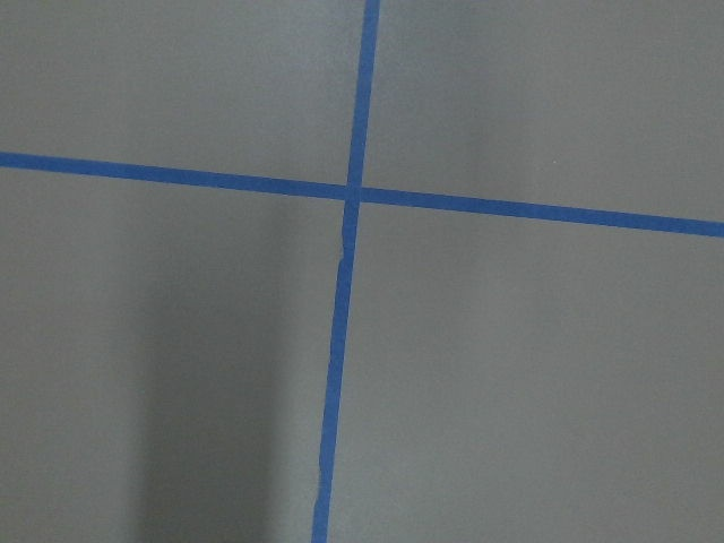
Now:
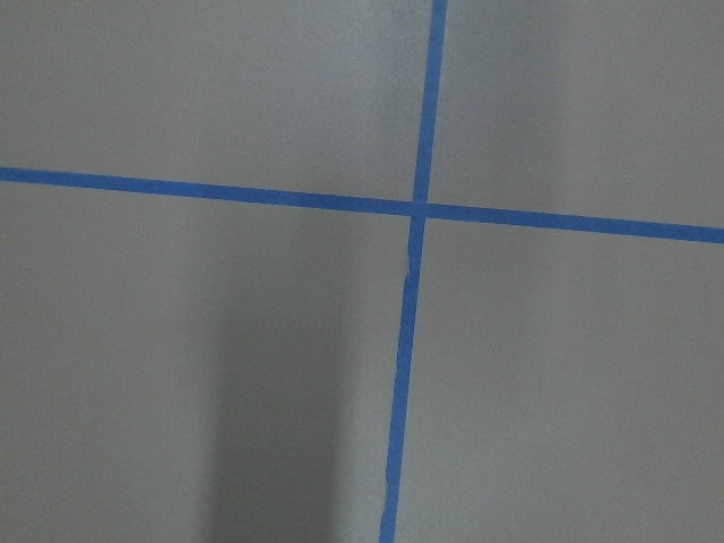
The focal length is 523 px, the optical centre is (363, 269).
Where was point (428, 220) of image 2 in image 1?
[362, 204]
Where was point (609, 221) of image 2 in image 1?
[539, 206]
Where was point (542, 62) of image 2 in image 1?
[476, 47]
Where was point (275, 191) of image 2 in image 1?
[205, 173]
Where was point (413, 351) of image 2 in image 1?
[347, 336]
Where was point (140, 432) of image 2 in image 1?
[62, 425]
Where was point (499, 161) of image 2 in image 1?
[433, 145]
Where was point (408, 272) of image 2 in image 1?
[342, 256]
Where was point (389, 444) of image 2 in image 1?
[323, 430]
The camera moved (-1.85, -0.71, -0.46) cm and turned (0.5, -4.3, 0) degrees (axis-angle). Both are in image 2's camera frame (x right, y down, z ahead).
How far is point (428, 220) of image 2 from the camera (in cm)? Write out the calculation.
In image 1: (362, 204)
Lens distortion: small
Corrected for the turn = (362, 204) rotated by (-0.5, 4.3, 0) degrees = (401, 208)
Parallax in x = 401 - 428 = -27 px
Pixels from centre = 401 - 363 = 38 px
Depth = (focal length · move right - pixels from centre · move ahead) / parallax = (523 · (-1.85) - 38 · (-0.46)) / (-27) = (-967.55 - (-17.48)) / (-27) = -950.07 / (-27) = 35.2 cm
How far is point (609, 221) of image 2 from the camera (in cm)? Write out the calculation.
In image 1: (539, 206)
Lens distortion: small
Corrected for the turn = (539, 206) rotated by (-0.5, 4.3, 0) degrees = (584, 209)
Parallax in x = 584 - 609 = -25 px
Pixels from centre = 584 - 363 = 221 px
Depth = (focal length · move right - pixels from centre · move ahead) / parallax = (523 · (-1.85) - 221 · (-0.46)) / (-25) = (-967.55 - (-101.66)) / (-25) = -865.89 / (-25) = 34.6 cm
